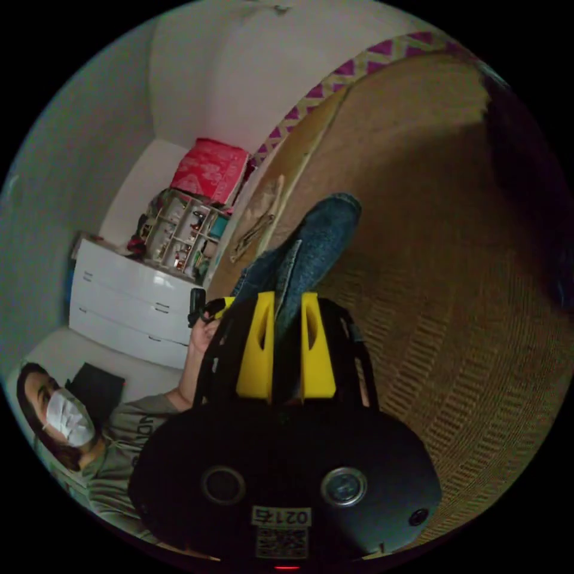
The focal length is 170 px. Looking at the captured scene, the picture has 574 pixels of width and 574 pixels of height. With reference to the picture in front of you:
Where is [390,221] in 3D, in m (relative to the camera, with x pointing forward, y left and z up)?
(0.233, -0.163, 0.114)

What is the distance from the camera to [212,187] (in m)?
2.21

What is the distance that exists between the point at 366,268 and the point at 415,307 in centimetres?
10.1

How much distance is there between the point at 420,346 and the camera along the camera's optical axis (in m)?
0.15

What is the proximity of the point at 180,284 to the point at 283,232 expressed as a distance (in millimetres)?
2577

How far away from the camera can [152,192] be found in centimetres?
201.8

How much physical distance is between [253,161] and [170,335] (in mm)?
3284

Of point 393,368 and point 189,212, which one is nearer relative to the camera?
point 393,368

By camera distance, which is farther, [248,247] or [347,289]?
[248,247]

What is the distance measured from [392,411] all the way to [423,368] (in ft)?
0.20

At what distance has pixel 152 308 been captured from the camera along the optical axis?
2.24m

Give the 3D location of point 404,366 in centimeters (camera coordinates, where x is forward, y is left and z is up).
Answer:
(16.0, -13.4, -8.7)

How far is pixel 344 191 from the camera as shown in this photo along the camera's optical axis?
0.35 metres

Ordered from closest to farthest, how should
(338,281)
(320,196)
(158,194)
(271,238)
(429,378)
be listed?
(429,378) < (338,281) < (320,196) < (271,238) < (158,194)

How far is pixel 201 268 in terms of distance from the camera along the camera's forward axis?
272.4 centimetres

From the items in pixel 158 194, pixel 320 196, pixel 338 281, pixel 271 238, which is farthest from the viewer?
pixel 158 194

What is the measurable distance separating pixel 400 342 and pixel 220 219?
321.6cm

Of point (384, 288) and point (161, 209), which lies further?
point (161, 209)

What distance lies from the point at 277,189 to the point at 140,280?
2.70 meters

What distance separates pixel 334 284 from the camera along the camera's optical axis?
29.6 cm

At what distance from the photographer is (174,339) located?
8.425 feet

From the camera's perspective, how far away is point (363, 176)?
31.4 centimetres

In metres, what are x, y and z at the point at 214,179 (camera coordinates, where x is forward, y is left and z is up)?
(2.166, 1.178, 1.770)
